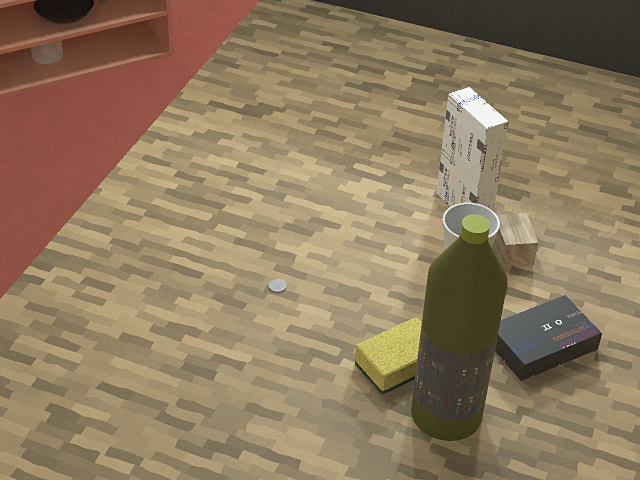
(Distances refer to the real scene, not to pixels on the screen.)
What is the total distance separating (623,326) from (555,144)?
398 millimetres

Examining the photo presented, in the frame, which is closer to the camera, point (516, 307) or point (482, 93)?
point (516, 307)

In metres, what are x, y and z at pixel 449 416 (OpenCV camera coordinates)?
(0.153, 0.209, 1.411)

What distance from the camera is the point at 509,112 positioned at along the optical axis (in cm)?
194.7

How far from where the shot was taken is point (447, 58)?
2059 millimetres

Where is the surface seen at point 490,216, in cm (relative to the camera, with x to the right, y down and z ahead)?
(23.3, -3.2, 163.4)

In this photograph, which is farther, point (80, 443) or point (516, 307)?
point (516, 307)

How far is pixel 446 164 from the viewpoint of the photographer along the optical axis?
1734mm

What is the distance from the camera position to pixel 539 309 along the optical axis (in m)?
1.57

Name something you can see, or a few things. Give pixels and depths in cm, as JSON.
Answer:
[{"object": "bottle", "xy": [458, 334], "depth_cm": 131.8}, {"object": "box", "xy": [545, 337], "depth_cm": 153.0}]

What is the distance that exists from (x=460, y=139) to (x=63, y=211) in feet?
4.79

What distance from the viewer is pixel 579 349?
1536 mm

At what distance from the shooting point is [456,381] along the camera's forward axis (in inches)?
53.89

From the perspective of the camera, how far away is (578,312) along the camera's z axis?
1.56 meters

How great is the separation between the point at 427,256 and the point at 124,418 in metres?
0.49

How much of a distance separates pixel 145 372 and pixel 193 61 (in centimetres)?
199.4

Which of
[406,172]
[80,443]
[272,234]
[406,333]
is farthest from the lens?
[406,172]

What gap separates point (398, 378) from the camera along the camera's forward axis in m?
1.49
